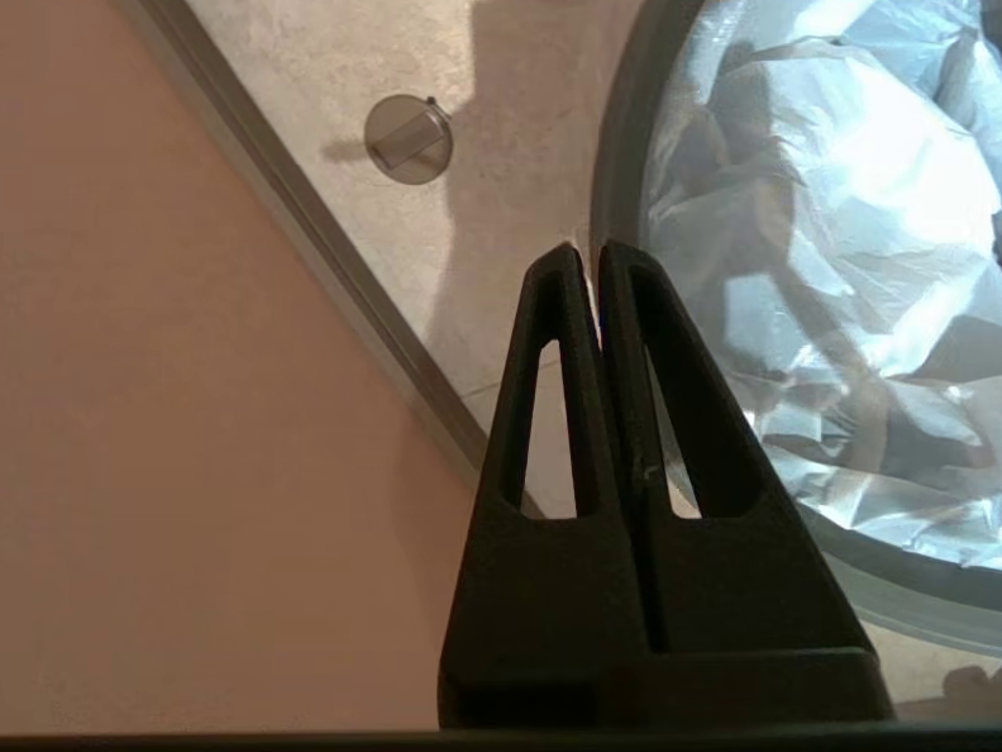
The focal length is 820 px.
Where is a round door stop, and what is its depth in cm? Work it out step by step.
Position in the image: (408, 138)
Edge pixels: (363, 139), (453, 139)
Size in the image = 453 − 363 = 90 px
True size ≈ 6.2 cm
Distance = focal length × true size ÷ size in the image = 820 × 6.2 ÷ 90 = 56.5 cm
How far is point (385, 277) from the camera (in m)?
0.597
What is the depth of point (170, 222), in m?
0.459
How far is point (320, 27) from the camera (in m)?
0.515
